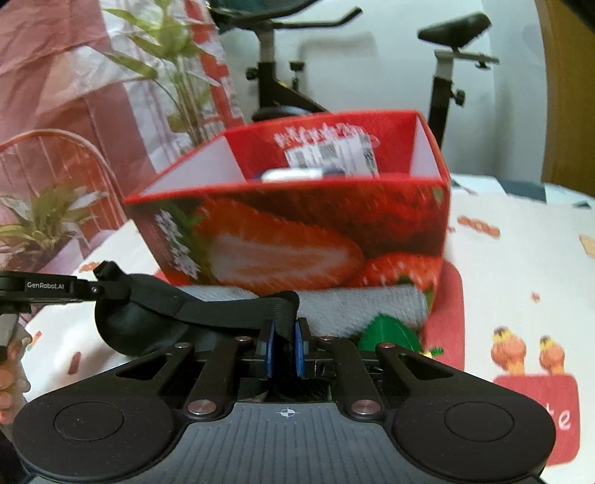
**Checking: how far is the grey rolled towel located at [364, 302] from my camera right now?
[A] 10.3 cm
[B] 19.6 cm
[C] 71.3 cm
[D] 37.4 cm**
[B] 19.6 cm

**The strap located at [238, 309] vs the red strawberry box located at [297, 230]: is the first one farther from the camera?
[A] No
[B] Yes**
[A] No

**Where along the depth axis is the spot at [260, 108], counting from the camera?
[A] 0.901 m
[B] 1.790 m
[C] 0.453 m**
[A] 0.901 m

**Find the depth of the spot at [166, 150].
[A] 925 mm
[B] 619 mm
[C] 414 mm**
[B] 619 mm

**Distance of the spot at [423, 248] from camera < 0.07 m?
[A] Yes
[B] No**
[B] No

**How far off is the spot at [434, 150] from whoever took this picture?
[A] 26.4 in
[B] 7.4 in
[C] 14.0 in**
[B] 7.4 in

